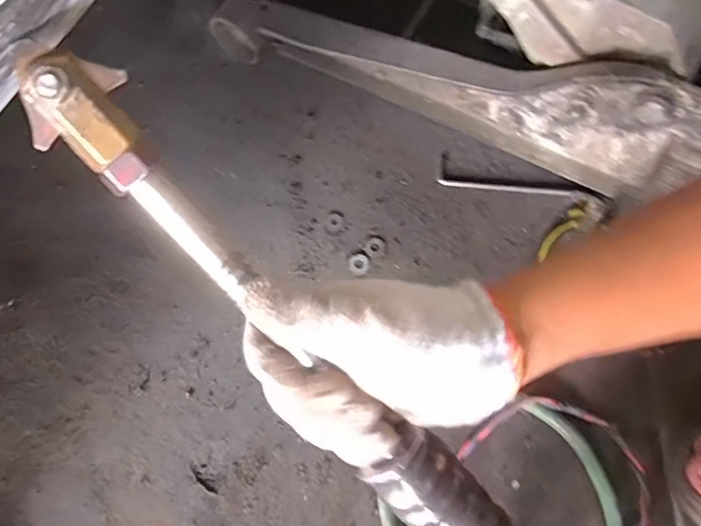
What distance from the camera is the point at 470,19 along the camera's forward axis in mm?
678

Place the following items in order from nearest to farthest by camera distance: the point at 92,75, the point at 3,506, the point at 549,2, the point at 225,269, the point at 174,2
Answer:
the point at 92,75
the point at 225,269
the point at 549,2
the point at 3,506
the point at 174,2

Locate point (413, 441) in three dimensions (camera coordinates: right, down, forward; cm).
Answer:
(3.4, 9.7, 28.8)

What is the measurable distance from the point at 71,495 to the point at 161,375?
6.10 inches

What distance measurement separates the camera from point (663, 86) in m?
0.48

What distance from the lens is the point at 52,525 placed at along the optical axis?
0.56 m

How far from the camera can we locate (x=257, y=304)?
0.737 feet

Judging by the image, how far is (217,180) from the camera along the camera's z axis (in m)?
0.69

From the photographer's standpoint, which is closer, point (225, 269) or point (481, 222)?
point (225, 269)

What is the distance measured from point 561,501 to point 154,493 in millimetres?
432

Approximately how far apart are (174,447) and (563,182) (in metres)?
0.55

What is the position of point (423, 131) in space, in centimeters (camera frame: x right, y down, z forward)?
(9.6, -17.2, 69.7)

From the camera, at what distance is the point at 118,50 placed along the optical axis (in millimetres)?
714

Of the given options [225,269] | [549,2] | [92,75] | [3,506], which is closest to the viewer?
[92,75]

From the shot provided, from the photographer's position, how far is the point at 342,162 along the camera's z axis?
69.1 centimetres

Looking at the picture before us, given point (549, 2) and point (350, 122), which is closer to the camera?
point (549, 2)

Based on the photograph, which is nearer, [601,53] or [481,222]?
[601,53]

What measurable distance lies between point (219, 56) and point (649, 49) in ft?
1.87

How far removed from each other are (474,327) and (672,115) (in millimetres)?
400

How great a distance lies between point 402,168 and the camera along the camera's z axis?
0.68 m

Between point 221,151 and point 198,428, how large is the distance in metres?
0.35

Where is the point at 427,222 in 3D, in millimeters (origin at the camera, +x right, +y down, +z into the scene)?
(96, -51, 657)

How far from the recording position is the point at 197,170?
2.254ft
